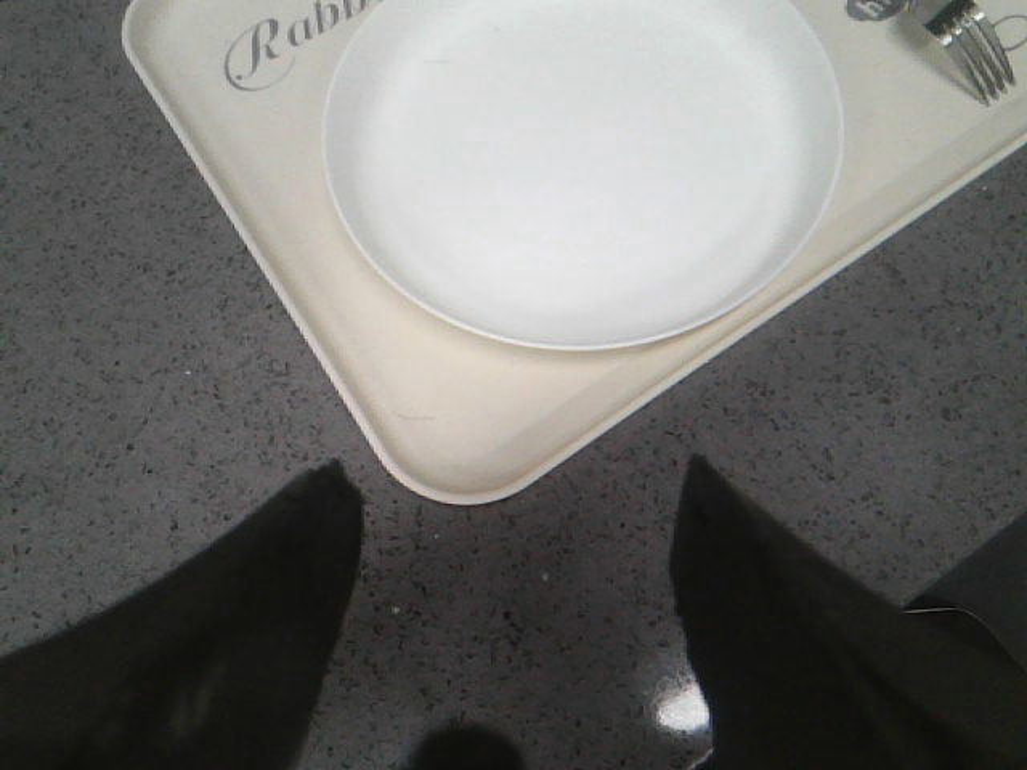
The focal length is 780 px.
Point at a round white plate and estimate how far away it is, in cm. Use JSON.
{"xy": [586, 175], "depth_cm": 29.3}
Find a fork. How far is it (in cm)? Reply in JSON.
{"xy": [989, 79], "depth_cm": 29.5}
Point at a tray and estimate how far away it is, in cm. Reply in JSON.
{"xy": [469, 416], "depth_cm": 26.2}
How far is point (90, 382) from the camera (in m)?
0.277
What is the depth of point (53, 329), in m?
0.286
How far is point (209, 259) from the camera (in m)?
0.293
